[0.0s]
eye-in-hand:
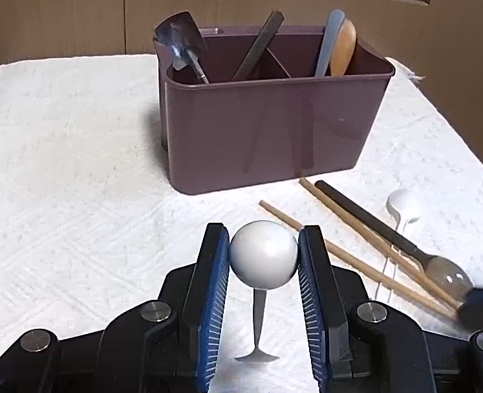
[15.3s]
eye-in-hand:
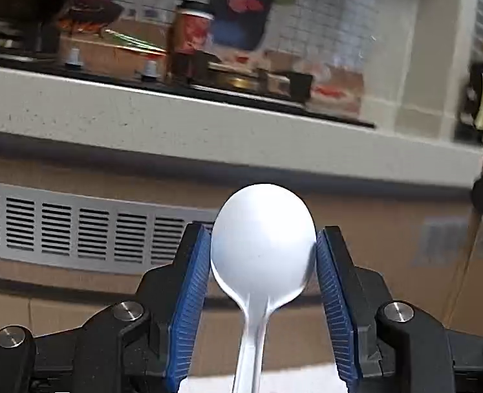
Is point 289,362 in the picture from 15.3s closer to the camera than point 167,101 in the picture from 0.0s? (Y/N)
N
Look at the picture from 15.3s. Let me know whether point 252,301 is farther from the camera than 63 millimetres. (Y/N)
Y
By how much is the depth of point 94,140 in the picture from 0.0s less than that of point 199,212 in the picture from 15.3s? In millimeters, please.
60 millimetres
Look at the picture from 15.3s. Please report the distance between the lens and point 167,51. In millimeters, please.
875 millimetres
